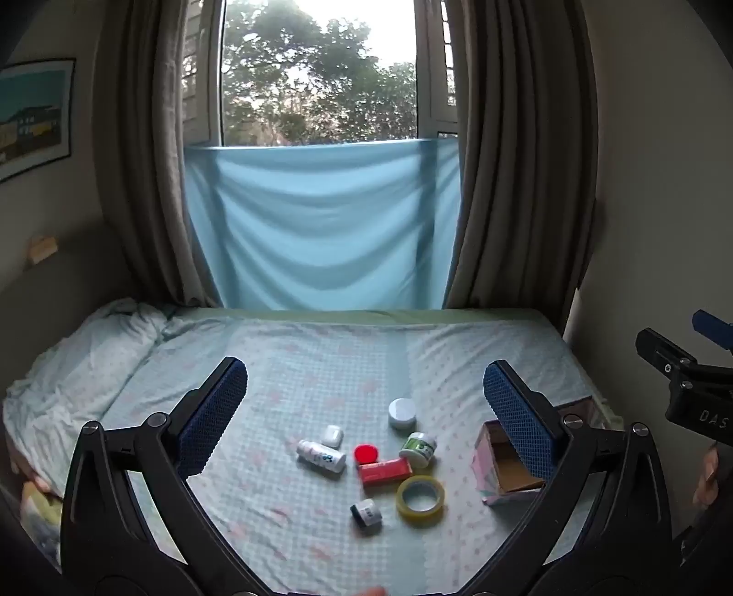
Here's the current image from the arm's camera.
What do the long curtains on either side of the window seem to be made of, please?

Heavy woven fabric

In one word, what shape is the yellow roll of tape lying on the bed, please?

Round

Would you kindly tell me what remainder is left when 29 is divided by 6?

A remainder of five

How much is the distance from the bed sheet at pixel x=321, y=367 to the red cap at pixel x=367, y=454 (centimeters)? A rough figure will do. Spell it out.

thirty-three centimetres

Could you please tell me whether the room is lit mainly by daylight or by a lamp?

The room appears to be lit mainly by daylight coming through the window.

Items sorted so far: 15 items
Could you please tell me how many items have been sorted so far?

So far, 15 items have been sorted.

